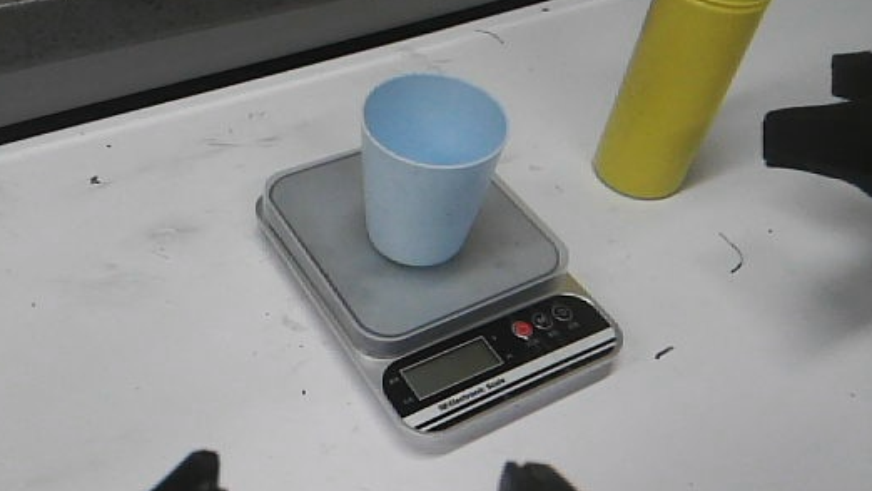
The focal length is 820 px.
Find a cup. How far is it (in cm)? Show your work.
Pixel: (433, 129)
Edge pixels: (429, 265), (437, 76)
Span in the image = sqrt((437 - 429)**2 + (265 - 76)**2) = 189 px
Real span ~ 10.0 cm
Depth = focal length * real span / span in the image = 820 * 10.0 / 189 = 43.4 cm
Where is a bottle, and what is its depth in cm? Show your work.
Pixel: (707, 4)
Edge pixels: (635, 50), (726, 87)
Span in the image = sqrt((726 - 635)**2 + (87 - 50)**2) = 98 px
Real span ~ 6.0 cm
Depth = focal length * real span / span in the image = 820 * 6.0 / 98 = 50.2 cm
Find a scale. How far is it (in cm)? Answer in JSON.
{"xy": [470, 341], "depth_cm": 44.7}
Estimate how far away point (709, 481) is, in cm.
42.8
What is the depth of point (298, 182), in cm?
49.6
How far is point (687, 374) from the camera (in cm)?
47.4
